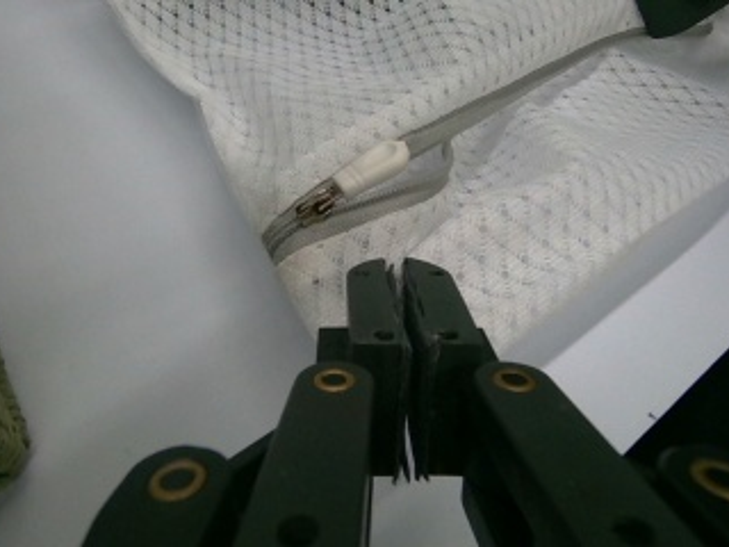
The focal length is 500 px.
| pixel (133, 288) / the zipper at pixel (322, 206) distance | 6.2 cm |
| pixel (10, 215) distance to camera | 15.0 cm |
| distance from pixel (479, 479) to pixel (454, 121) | 12.9 cm |
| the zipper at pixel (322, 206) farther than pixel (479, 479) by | 5.8 cm |
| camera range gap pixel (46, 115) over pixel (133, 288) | 3.4 cm |
